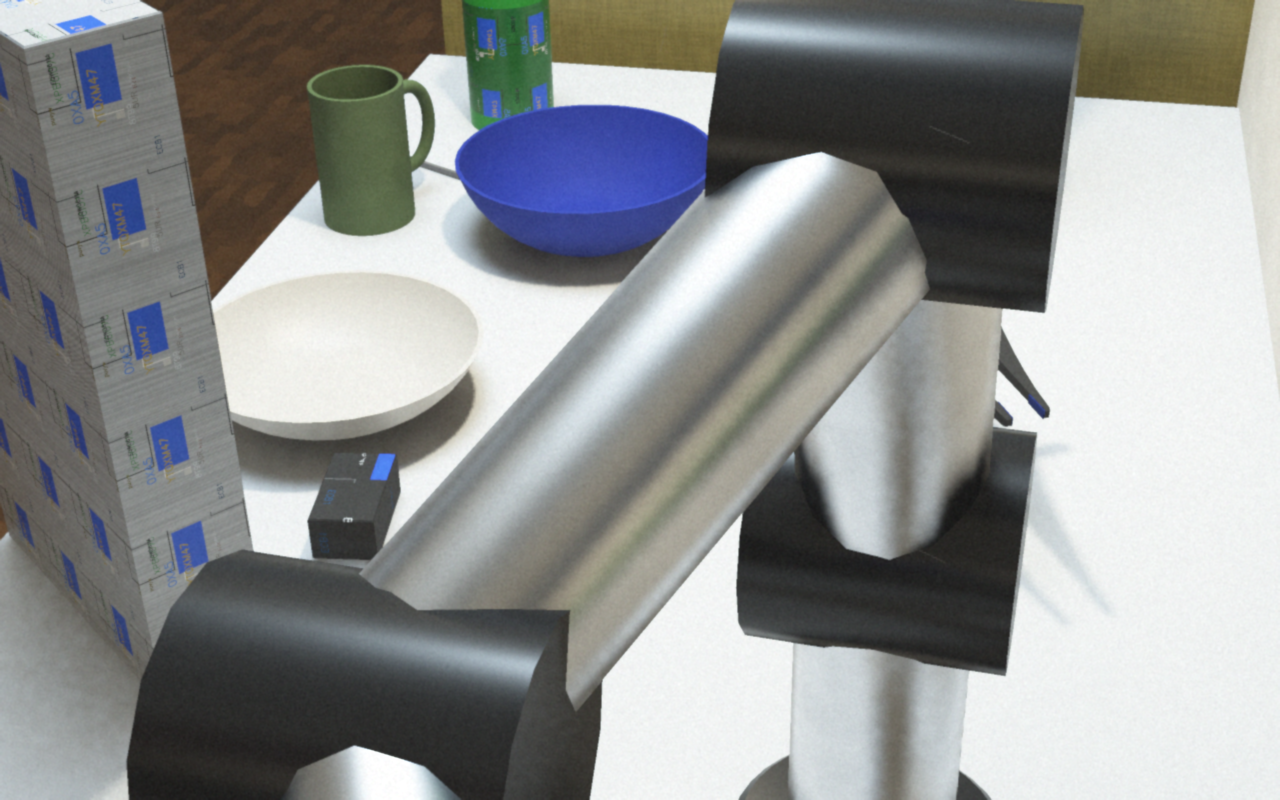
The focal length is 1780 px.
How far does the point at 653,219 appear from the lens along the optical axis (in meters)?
1.18

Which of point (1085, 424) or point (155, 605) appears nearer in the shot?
point (155, 605)

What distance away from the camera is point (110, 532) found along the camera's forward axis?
80.8cm

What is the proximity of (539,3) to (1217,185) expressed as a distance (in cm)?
52.4

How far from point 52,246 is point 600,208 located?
60.0 cm

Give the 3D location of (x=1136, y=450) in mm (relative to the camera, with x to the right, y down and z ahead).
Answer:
(283, 29, 1011)

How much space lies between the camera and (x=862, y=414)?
0.55 m

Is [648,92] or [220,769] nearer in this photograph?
[220,769]

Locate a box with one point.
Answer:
[354,506]

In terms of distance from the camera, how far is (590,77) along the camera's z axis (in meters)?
1.50

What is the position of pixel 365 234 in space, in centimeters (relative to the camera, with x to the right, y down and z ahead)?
(-19.5, -11.7, 126.0)

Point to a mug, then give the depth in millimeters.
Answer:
[367,147], 1226 millimeters

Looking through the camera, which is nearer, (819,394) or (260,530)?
(819,394)

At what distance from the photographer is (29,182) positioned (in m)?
0.72

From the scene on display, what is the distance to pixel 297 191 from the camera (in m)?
3.08

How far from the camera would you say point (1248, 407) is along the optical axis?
41.22 inches

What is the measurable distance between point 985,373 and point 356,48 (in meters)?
3.26

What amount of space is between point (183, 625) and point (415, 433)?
1.998ft

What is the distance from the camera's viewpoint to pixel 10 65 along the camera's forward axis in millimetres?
686
